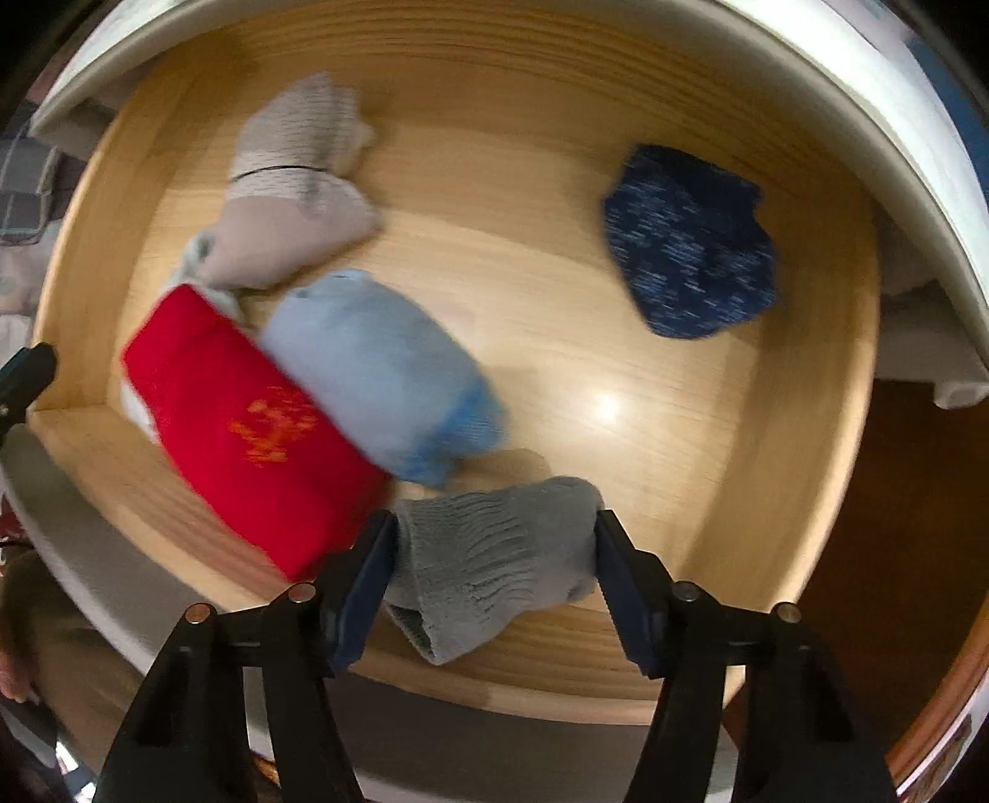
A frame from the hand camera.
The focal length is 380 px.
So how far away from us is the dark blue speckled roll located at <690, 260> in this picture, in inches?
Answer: Around 5 inches.
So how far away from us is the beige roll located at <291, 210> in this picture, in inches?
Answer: Around 5 inches.
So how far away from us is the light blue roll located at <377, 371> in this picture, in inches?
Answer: Around 5 inches.
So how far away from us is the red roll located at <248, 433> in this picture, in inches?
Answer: Around 4 inches.
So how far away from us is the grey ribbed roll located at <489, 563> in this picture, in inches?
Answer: Around 4 inches.
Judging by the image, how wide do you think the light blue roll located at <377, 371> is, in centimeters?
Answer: I'd estimate 5 centimeters.
